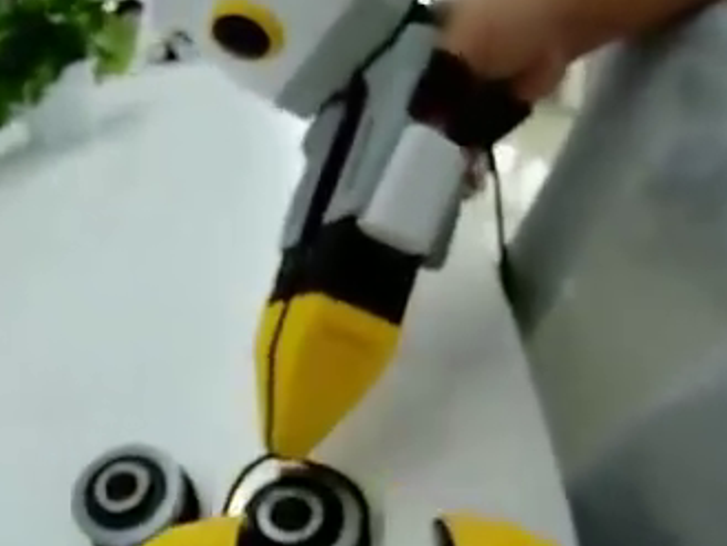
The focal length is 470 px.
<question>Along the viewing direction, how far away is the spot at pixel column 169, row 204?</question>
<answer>37.8 centimeters, roughly.</answer>
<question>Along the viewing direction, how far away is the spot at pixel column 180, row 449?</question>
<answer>16.8 centimeters, roughly.</answer>
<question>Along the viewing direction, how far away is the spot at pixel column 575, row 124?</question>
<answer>24.9 centimeters, roughly.</answer>
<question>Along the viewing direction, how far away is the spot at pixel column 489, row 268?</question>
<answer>27.9 centimeters, roughly.</answer>
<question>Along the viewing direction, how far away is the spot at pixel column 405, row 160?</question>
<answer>11.9 centimeters, roughly.</answer>
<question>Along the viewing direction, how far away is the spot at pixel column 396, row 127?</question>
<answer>12.3 centimeters, roughly.</answer>
